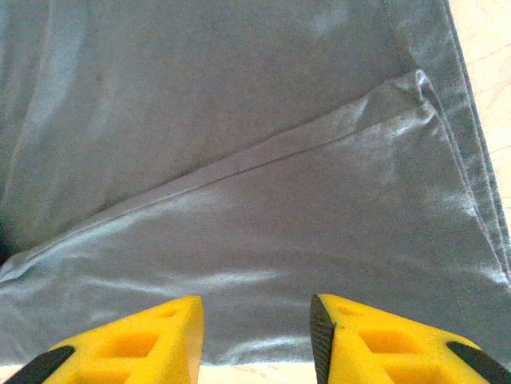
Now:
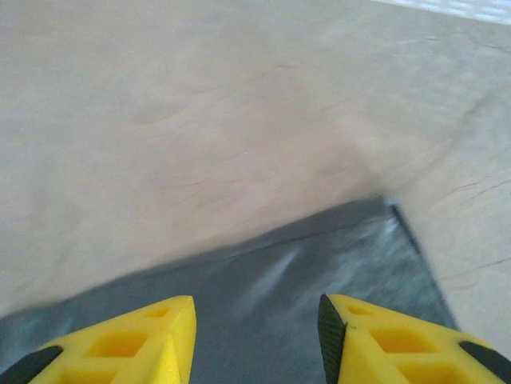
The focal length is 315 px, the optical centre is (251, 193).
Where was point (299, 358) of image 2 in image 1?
[267, 19]
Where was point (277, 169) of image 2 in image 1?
out of view
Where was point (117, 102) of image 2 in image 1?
out of view
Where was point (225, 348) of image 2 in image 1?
[195, 33]
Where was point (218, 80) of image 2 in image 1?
out of view
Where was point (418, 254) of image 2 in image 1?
out of view
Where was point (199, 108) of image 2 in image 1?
out of view
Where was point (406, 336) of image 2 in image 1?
on the gripper
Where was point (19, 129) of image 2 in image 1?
out of view
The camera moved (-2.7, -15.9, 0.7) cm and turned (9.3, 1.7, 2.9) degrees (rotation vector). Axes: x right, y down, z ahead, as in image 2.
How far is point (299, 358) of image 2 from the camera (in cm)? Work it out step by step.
In image 1: (267, 19)
Lens distortion: small
Corrected for the turn = (267, 19) rotated by (-9.3, -1.7, -2.9) degrees = (250, 81)
Shift in y = 81 - 358 = -277 px
Pixels from centre = 81 - 193 = -112 px
Depth = (focal length * move down - pixels from centre * move ahead) / shift = (315 * (-15.9) - (-112) * 0.7) / (-277) = (-5008.5 - (-78.4)) / (-277) = -4930.1 / (-277) = 17.8 cm
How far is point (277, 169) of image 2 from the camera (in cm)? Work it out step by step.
In image 1: out of view, so can't triangulate
Depth by eye ~ 17.5 cm
